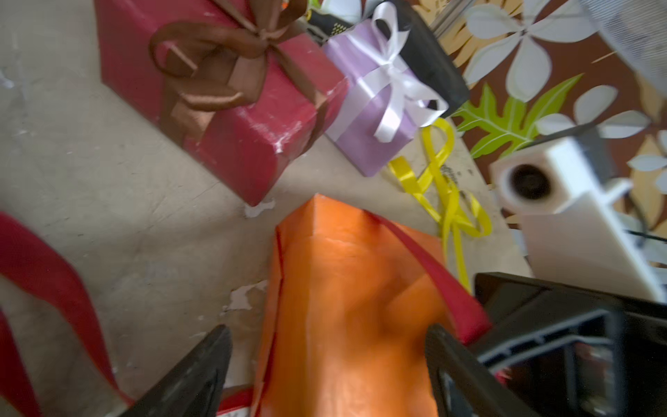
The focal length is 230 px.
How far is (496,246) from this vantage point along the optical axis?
1.480ft

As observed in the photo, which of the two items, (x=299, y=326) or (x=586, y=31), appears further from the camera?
(x=586, y=31)

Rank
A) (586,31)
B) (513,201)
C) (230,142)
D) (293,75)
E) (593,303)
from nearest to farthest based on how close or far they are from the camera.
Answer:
(593,303) → (513,201) → (230,142) → (293,75) → (586,31)

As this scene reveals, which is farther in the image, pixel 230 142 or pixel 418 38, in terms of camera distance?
pixel 418 38

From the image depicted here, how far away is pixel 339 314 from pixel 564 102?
2.095 ft

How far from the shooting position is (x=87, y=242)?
5.52 inches

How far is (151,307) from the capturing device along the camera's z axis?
145 millimetres

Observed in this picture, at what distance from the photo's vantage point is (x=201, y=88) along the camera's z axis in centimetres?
11.7

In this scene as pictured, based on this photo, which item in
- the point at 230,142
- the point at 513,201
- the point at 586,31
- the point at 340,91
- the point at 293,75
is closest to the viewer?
the point at 513,201

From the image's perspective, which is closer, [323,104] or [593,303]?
[593,303]

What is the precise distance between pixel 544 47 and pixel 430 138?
328 millimetres

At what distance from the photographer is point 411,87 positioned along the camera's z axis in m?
0.26

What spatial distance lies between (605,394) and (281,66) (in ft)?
0.81

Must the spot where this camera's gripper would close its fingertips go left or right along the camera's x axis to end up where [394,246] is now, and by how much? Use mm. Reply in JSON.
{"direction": "right", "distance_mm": 44}

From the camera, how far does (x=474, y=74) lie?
58.8cm

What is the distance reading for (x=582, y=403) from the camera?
10.4 cm

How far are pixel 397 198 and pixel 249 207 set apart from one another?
0.681 ft

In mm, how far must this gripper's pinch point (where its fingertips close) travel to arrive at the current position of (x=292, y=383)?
38

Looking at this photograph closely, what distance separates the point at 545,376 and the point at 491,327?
0.117 feet

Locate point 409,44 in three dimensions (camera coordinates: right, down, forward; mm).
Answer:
(149, -294, 451)

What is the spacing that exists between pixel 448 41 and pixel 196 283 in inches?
30.28

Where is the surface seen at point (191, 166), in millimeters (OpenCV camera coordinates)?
(-115, -30, 190)

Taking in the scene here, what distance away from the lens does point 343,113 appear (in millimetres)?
262

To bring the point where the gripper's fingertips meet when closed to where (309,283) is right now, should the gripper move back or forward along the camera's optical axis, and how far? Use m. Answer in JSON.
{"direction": "forward", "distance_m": 0.029}

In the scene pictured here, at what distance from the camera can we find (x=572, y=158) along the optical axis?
0.11 m

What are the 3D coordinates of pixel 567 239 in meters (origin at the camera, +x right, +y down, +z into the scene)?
(0.127, 0.016, 0.125)

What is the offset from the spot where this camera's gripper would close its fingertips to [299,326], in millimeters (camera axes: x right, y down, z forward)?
(-17, 7, 24)
